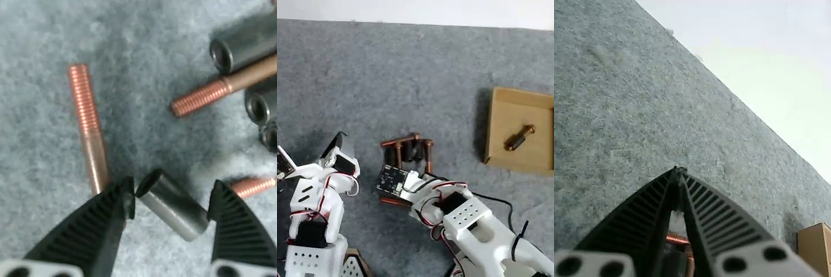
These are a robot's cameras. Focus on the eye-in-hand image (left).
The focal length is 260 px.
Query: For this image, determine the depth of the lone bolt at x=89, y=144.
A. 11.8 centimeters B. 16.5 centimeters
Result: A
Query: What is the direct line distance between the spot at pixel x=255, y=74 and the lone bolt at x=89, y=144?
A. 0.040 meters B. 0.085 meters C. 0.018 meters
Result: B
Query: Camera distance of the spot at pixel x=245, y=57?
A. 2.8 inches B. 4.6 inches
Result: B
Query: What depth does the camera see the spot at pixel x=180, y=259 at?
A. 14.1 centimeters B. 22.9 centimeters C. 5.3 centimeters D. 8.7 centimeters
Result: A
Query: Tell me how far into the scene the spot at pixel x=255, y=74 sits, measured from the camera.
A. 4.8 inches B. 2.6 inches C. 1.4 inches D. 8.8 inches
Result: A
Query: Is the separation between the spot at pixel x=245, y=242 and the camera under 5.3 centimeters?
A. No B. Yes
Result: A
